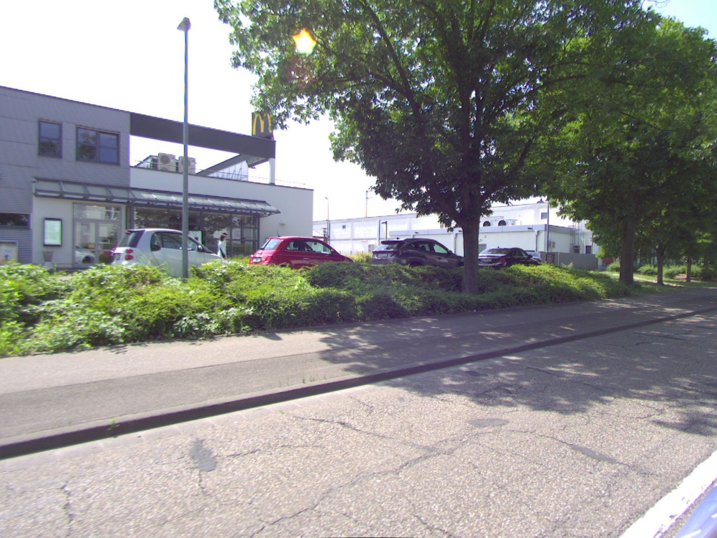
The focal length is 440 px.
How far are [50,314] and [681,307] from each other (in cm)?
1796

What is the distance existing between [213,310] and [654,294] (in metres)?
19.4

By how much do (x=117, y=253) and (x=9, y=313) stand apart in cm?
367

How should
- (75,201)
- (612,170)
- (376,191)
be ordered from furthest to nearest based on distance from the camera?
(75,201) → (612,170) → (376,191)

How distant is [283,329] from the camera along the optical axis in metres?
8.41

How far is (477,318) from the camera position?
34.9 feet

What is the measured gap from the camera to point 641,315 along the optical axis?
490 inches

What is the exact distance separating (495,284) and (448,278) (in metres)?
1.85

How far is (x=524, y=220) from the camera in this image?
161 feet

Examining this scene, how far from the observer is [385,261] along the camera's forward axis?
16.1 metres

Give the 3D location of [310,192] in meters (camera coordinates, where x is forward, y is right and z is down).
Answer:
(29.39, -3.14, -4.85)

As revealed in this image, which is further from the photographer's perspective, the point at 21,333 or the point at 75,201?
the point at 75,201

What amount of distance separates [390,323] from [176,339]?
4.20 meters

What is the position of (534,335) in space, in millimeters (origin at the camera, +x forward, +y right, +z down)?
(8850, 3555, 1282)

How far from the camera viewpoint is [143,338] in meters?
7.16

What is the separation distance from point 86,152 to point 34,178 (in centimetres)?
658

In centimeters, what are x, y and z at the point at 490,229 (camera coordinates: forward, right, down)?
(4504, 1351, -387)

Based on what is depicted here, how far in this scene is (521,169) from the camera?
15.1 meters

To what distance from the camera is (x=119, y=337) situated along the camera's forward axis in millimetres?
6905

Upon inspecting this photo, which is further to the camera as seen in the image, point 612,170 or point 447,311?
point 612,170

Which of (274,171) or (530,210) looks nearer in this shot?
(274,171)

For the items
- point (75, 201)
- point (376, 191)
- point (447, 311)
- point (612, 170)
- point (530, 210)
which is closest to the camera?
point (447, 311)

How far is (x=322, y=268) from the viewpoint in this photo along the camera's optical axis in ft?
38.5
